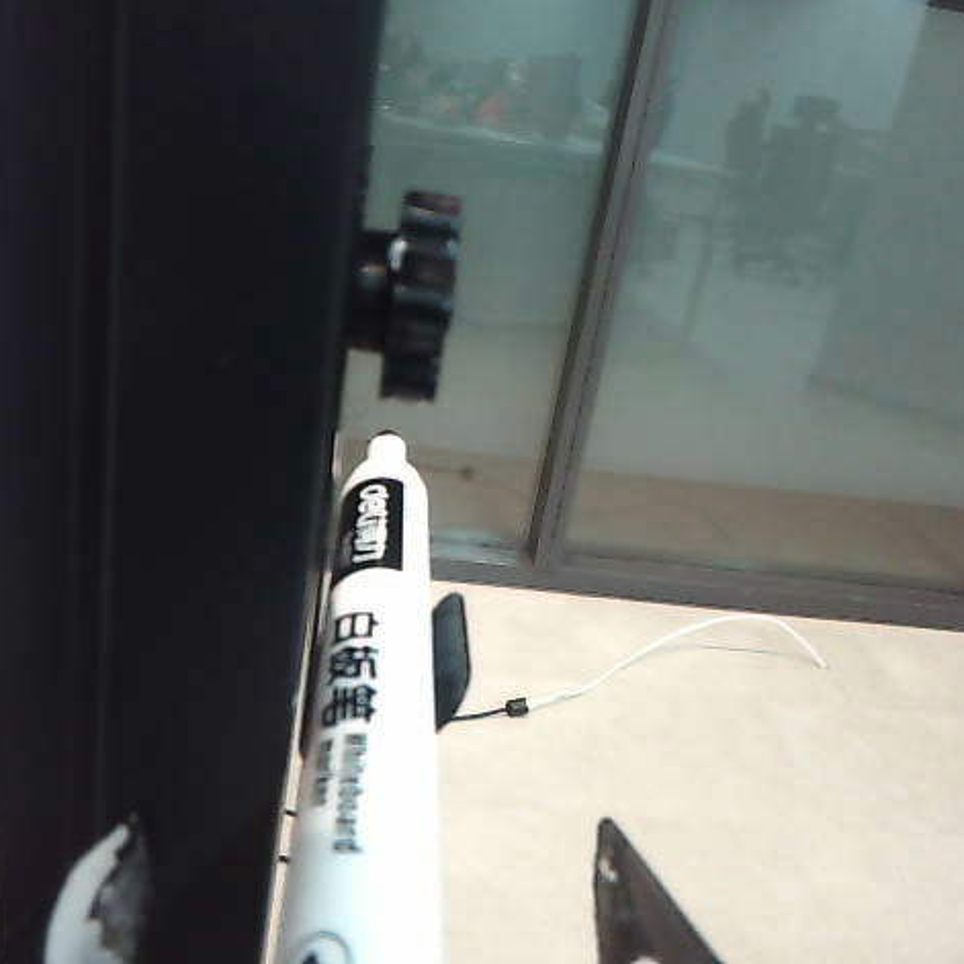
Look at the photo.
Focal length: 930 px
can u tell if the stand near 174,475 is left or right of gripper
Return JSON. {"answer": "left"}
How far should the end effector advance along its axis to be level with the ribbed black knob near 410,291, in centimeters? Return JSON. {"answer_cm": 2.3}
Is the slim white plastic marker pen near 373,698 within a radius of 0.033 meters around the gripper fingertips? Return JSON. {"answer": true}
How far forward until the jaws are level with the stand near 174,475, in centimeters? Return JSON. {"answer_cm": 1.4}
